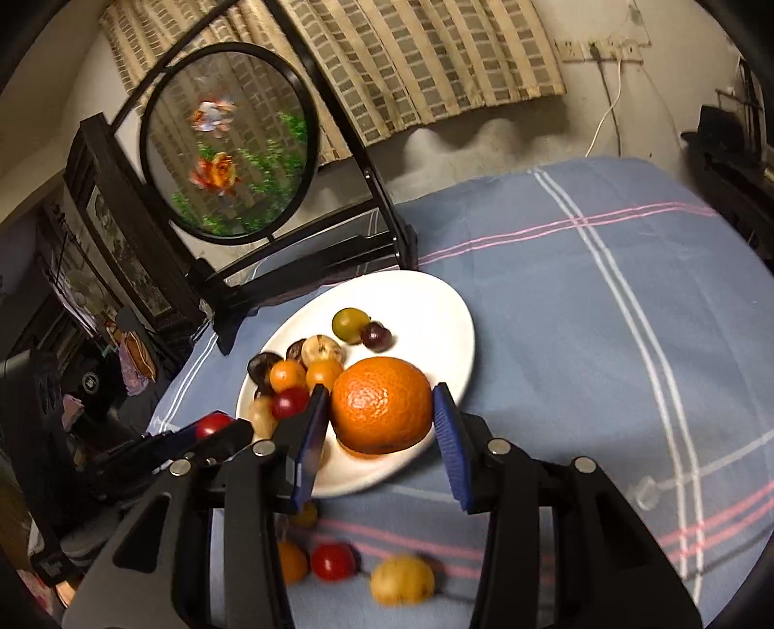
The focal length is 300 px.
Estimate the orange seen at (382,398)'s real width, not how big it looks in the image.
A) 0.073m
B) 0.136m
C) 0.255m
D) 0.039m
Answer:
D)
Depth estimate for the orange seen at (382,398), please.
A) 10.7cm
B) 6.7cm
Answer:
A)
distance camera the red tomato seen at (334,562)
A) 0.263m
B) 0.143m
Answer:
B)
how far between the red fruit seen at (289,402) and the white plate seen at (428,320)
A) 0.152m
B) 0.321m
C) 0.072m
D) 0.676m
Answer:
A)
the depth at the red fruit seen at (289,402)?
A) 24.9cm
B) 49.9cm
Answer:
A)
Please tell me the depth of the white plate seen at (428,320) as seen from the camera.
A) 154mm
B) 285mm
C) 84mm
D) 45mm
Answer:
B)
